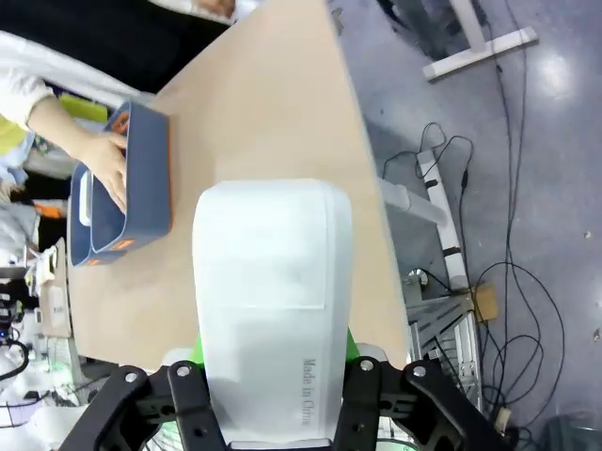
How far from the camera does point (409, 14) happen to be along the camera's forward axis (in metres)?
1.00

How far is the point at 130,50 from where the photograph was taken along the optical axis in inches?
24.00

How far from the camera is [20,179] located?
5.846 ft

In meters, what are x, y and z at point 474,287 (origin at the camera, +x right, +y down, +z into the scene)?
(0.578, 0.183, 1.028)

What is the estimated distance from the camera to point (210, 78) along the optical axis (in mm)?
562

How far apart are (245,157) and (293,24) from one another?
21.7 cm

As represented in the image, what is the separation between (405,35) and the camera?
120.5cm

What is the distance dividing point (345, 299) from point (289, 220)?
0.090 feet

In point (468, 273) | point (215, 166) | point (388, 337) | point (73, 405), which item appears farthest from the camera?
point (73, 405)

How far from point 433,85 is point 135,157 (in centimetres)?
107.7

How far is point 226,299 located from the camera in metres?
0.09

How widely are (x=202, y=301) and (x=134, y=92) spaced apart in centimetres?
80.4

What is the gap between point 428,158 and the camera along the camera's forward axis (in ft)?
3.75

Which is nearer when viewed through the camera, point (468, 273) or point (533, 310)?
point (533, 310)

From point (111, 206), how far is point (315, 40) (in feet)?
1.79

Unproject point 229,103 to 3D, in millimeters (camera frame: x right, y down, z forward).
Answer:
(-118, -209, 520)

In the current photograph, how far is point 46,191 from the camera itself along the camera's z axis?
2.18 m

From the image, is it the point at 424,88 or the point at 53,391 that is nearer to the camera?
the point at 424,88

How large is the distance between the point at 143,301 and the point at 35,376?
1768 millimetres

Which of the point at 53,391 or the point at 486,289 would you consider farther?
the point at 53,391

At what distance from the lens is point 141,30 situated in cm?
58.9

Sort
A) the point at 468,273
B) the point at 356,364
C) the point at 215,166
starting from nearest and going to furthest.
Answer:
the point at 356,364 < the point at 215,166 < the point at 468,273

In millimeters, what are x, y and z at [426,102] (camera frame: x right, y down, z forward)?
(470, -486, 1159)
